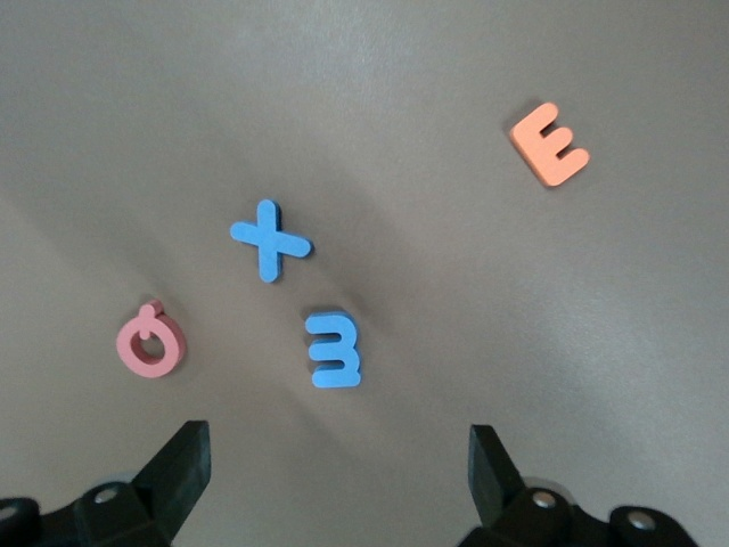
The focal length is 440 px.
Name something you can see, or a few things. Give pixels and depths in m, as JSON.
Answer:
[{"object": "pink letter", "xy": [149, 344], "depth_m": 0.228}]

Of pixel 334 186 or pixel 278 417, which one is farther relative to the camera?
pixel 278 417

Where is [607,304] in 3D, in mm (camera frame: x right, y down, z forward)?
(113, 12, 206)

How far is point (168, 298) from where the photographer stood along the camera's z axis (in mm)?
223

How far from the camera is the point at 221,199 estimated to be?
210 mm

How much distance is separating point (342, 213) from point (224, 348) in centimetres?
9.2

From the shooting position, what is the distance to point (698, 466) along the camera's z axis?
22.1cm

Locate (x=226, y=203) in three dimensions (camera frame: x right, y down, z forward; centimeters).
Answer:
(-6.8, -3.6, 21.0)

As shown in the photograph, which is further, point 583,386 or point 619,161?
point 583,386

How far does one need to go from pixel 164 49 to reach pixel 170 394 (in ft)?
0.557

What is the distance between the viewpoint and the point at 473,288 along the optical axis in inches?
8.24

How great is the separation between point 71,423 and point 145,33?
20.7 cm

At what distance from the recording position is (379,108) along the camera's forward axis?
19.5cm

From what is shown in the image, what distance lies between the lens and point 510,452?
0.227 meters

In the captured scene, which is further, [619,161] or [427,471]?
[427,471]

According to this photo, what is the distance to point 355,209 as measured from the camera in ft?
0.675

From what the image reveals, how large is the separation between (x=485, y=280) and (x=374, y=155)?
78mm

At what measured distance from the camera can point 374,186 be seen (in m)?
0.203
